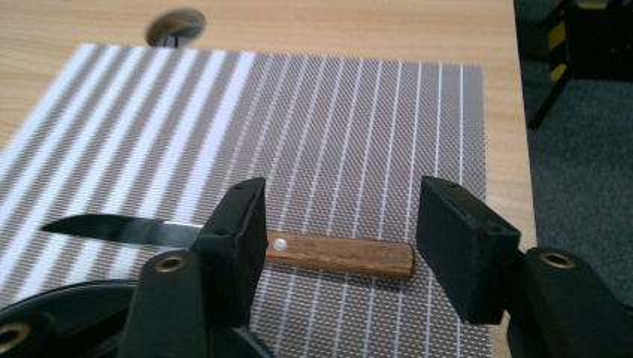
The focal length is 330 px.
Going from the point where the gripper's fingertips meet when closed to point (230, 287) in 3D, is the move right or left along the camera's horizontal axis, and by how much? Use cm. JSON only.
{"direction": "left", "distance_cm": 2.8}

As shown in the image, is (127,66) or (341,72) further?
(127,66)

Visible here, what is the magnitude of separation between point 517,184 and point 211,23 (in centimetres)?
24.2

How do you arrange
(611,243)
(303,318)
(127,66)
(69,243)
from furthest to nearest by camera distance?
(611,243) → (127,66) → (69,243) → (303,318)

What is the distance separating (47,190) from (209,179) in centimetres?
10.4

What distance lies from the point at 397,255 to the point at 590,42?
2.878ft

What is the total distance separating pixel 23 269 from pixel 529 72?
1238 mm

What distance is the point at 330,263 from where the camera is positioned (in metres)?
0.153

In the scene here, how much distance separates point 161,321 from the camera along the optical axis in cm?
5.2

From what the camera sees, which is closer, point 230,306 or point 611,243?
point 230,306

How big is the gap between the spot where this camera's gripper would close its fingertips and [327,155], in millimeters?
78

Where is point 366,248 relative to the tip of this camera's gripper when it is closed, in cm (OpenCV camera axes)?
(1.5, 2.6, 4.1)

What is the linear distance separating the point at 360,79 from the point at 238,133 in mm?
86

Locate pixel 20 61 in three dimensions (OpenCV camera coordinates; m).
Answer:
(-0.237, -0.094, 0.259)

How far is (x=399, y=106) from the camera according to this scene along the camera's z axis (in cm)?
19.9

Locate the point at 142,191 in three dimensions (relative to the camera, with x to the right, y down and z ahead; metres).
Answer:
(-0.102, 0.008, 0.190)

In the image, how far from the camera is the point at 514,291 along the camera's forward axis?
6.8 centimetres

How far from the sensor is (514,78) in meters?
0.200

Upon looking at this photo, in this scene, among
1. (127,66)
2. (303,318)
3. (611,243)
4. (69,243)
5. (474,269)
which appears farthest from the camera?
(611,243)

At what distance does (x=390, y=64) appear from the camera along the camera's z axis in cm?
21.5

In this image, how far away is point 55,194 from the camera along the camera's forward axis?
0.642ft

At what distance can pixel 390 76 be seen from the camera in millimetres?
210

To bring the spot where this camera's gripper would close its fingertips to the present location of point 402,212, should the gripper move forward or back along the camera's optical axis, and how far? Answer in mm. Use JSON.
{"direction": "forward", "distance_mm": 56}

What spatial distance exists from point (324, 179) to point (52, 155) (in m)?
0.180

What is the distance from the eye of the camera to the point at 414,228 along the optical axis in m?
0.163

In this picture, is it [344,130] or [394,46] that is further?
[394,46]

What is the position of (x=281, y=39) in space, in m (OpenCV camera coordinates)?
(-0.025, -0.102, 0.238)
